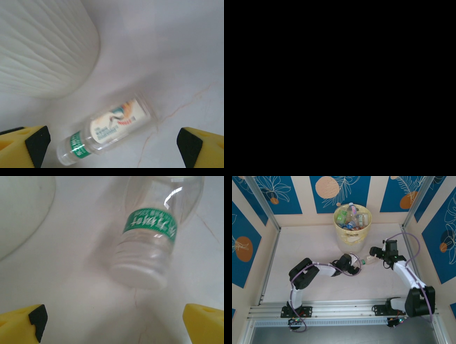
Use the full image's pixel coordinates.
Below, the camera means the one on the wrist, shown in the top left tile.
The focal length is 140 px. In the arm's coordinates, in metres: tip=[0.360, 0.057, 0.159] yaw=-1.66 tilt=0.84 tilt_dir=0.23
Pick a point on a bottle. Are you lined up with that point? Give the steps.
Bottle: at (112, 128)
Where the gripper would land if lowered straight down: (141, 130)
Gap right in the image ~ -0.030 m
Gap up in the image ~ 0.004 m
Image right, in the arm's axes = (cos(yaw), sin(yaw)) = (cos(-1.66), sin(-1.66)) = (-0.089, -0.996)
Image up, in the arm's axes = (-sin(yaw), cos(yaw)) = (0.996, -0.089)
Move = gap right * image right + gap up * image up = -0.030 * (-0.089, -0.996) + 0.004 * (0.996, -0.089) = (0.007, 0.030) m
Goal = tip + move = (0.360, 0.057) + (0.007, 0.030) = (0.367, 0.087) m
Length of the move = sqrt(0.007**2 + 0.030**2) = 0.031 m
Lined up (within 0.02 m)? 0.031 >= 0.02, so no
